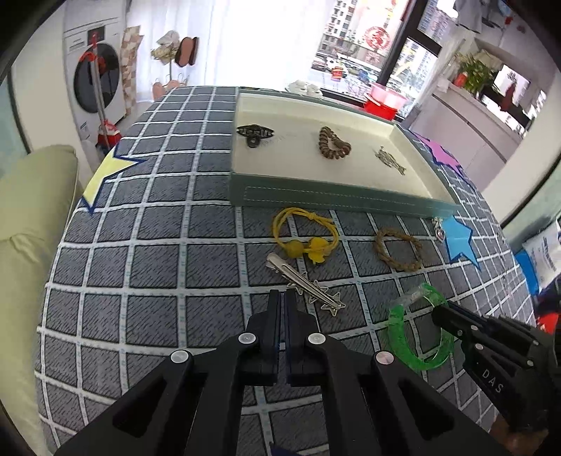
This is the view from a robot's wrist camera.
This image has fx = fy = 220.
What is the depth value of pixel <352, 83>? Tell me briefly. The distance from the camera to pixel <352, 83> is 62.9 in.
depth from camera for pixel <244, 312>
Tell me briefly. The distance from the camera to pixel <244, 312> is 5.2 in.
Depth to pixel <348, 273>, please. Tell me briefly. Measured from the camera, pixel <348, 273> is 6.4 in away.
